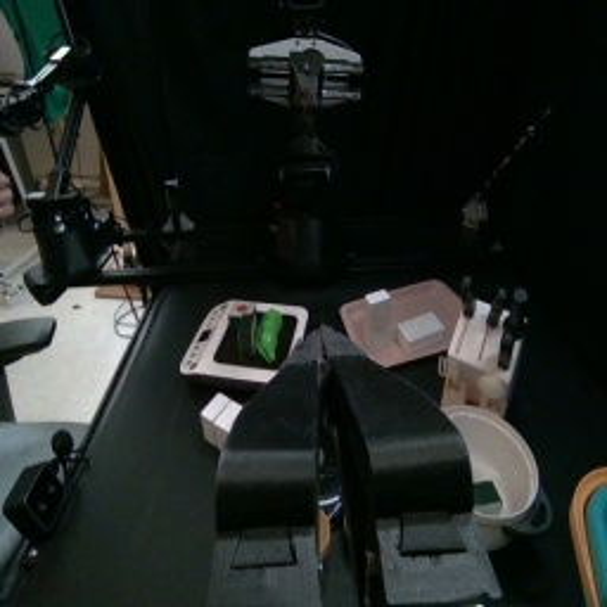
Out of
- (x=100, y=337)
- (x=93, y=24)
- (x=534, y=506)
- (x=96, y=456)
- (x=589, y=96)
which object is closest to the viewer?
(x=534, y=506)

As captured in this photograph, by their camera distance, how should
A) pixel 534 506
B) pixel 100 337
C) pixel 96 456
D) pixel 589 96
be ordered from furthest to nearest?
pixel 100 337 > pixel 589 96 > pixel 96 456 > pixel 534 506

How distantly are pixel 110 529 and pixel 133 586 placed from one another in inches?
2.71

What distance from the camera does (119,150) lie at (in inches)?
36.01

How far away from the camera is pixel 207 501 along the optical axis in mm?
444

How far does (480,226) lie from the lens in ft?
3.188

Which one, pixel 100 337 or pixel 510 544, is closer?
pixel 510 544

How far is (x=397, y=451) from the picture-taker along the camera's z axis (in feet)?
0.241

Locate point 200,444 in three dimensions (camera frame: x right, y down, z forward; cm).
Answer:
(-14.4, 14.6, 50.8)

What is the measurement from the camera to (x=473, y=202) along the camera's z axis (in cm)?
96.4

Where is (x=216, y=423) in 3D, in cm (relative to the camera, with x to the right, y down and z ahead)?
(-11.5, 11.8, 48.3)

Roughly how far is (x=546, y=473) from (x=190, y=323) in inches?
23.61

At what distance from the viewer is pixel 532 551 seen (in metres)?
0.397

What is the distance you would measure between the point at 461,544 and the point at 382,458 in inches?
0.70

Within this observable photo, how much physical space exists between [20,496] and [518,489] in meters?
0.554

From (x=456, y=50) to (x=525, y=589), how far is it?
79.5 centimetres

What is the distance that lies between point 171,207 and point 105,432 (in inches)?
20.27

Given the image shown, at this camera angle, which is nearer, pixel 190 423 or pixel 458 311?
pixel 190 423

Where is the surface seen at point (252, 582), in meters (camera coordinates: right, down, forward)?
(-0.009, 0.037, 0.065)

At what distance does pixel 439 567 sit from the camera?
2.58 inches

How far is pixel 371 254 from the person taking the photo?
88.2 centimetres

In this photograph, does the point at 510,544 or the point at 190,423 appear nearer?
the point at 510,544

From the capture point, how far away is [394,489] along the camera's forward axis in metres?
0.071
